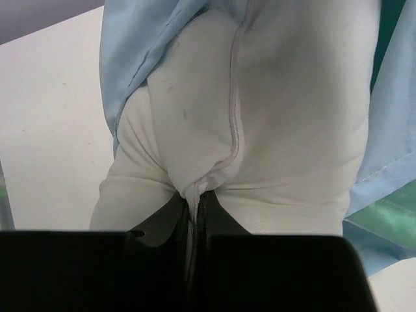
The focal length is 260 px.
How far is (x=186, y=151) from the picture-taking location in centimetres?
12.8

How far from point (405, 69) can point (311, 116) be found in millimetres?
96

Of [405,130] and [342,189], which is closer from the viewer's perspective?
[342,189]

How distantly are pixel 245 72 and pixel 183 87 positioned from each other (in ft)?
0.110

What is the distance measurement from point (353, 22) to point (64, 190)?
0.403 meters

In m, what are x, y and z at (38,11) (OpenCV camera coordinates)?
(-0.345, -0.301, 0.511)

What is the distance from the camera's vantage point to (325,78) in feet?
0.433

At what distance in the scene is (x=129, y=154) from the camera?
0.151 metres

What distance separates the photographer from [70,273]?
0.099 feet

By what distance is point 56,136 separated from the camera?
0.414 m

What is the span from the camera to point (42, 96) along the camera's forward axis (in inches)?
17.49

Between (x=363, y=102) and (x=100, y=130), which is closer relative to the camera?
(x=363, y=102)

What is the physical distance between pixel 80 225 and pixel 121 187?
259 mm

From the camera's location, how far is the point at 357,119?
14.2 centimetres

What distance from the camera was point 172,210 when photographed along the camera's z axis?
3.92 inches

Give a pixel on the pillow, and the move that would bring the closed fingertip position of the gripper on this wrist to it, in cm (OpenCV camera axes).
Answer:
(286,117), offset (4.8, -3.9, -1.5)

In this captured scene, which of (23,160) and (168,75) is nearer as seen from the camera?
(168,75)

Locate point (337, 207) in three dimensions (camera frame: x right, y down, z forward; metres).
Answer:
(0.075, 0.027, 0.148)
